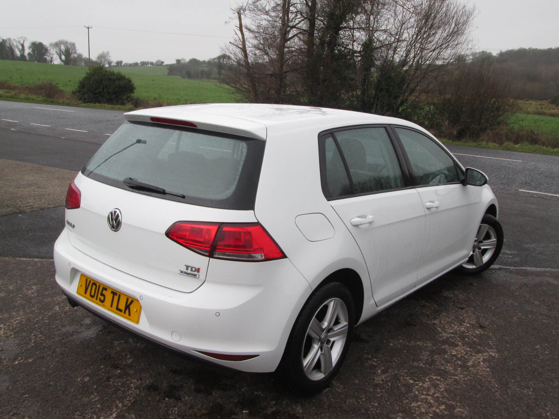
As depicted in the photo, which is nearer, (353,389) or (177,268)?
(177,268)

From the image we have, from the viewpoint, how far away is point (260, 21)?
2168 centimetres

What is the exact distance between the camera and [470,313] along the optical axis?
3.82 metres

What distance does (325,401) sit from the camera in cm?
263

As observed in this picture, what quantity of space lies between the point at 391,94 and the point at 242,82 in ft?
23.5

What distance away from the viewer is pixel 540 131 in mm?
21766

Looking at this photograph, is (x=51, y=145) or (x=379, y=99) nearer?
(x=51, y=145)

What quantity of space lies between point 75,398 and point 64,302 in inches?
49.4

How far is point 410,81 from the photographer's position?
20646 mm

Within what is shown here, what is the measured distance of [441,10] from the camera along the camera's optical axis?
1998 cm

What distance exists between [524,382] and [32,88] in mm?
36266

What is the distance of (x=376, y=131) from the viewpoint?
10.7 feet

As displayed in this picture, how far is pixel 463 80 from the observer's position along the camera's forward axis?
2162 cm

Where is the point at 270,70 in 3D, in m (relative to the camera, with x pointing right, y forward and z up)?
(-0.42, 22.11, 6.70)

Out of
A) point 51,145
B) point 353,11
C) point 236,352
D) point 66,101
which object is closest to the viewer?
point 236,352

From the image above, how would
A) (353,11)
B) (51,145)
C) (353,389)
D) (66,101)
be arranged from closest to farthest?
(353,389) < (51,145) < (353,11) < (66,101)

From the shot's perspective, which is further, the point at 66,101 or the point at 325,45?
the point at 66,101

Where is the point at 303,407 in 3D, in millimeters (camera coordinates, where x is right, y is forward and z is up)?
(132, 2568, -1097)

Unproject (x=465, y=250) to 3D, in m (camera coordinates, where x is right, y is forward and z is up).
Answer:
(1.69, 4.17, -0.38)

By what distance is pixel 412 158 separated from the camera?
11.5 ft

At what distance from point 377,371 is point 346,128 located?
1.57m

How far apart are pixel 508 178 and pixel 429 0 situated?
12.8 metres

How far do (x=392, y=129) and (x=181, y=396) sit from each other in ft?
7.59
